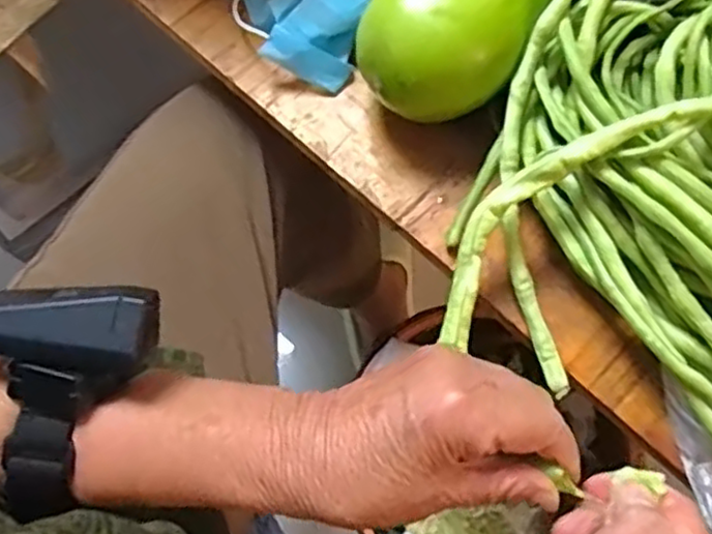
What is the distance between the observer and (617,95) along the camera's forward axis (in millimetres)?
400

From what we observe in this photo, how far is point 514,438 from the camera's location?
287 mm

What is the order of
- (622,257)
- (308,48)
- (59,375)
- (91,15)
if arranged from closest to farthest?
(59,375), (622,257), (308,48), (91,15)

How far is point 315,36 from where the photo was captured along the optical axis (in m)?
0.447

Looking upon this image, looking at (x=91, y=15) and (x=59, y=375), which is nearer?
(x=59, y=375)

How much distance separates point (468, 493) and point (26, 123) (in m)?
0.555

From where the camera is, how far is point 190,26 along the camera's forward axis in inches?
19.18

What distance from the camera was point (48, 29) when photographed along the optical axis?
604 millimetres

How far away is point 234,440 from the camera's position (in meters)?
0.308

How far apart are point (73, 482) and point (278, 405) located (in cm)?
8.6

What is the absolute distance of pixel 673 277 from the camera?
362mm

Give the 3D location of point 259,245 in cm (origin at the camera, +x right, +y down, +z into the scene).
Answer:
(-6.9, -1.7, 52.3)

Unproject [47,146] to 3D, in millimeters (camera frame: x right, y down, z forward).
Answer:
(-295, -118, 698)

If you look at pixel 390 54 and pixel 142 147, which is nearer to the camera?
pixel 390 54

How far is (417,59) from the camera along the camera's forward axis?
38.1cm

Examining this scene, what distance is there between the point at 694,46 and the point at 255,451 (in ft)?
0.999

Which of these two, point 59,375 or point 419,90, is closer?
point 59,375

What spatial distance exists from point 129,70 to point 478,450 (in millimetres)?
531

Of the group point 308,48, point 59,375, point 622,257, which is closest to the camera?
point 59,375

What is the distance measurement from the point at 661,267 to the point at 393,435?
17.4 cm

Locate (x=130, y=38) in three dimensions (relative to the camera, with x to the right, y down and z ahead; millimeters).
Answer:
(-203, -208, 643)

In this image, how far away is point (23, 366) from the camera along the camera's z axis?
0.301 metres

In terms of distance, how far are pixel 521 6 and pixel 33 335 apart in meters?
0.290
